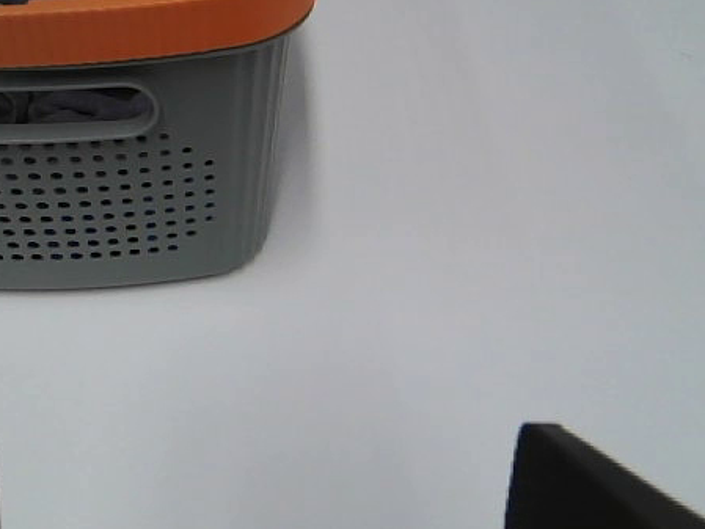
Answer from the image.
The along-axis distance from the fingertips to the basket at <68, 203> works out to 269 millimeters.
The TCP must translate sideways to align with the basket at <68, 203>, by 86 millimeters to the left.
